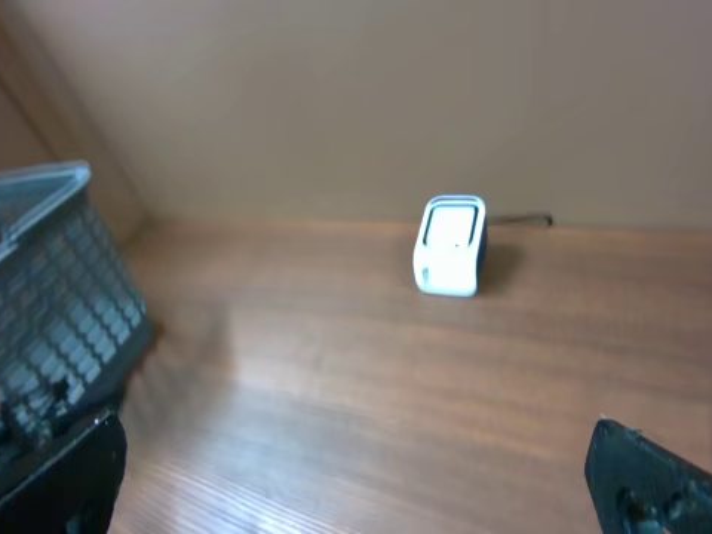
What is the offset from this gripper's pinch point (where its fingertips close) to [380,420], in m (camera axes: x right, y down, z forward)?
(0.029, 0.145, 0.468)

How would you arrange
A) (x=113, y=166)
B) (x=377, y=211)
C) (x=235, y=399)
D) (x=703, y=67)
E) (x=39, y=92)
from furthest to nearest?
1. (x=113, y=166)
2. (x=39, y=92)
3. (x=377, y=211)
4. (x=235, y=399)
5. (x=703, y=67)

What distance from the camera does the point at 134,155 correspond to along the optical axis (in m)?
1.044

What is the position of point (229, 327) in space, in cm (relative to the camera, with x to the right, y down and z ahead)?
(-20.3, 9.6, 77.1)

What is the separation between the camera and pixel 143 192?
1126 mm

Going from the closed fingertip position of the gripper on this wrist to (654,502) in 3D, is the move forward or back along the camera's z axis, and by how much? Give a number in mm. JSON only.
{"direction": "back", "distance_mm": 21}

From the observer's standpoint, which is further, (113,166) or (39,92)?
(113,166)

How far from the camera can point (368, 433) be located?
55.3 cm

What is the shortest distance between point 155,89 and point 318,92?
347 millimetres

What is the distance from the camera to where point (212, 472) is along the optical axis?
1.865 feet

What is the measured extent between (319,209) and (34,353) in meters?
0.519

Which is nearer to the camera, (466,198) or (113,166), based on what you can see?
(466,198)

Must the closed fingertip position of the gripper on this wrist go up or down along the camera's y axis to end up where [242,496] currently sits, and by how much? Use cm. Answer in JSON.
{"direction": "down", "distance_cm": 22.2}

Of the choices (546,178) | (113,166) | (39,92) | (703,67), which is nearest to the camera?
(703,67)

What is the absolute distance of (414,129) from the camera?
730 millimetres

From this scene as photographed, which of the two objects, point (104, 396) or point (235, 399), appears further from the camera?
point (104, 396)

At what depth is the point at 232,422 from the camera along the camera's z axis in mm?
620

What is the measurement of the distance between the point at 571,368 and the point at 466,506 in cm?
20.0

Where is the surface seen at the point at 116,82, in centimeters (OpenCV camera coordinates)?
(-46.1, -35.6, 91.8)

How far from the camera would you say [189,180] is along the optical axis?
40.48 inches

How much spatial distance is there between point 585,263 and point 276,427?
470 mm

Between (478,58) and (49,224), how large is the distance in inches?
23.23

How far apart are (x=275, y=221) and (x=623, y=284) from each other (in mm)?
643

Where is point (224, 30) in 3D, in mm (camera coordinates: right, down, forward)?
(-204, -368, 743)

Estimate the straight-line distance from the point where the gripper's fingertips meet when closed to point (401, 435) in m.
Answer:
0.474

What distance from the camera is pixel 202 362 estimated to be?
28.48 inches

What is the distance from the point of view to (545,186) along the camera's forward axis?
2.314ft
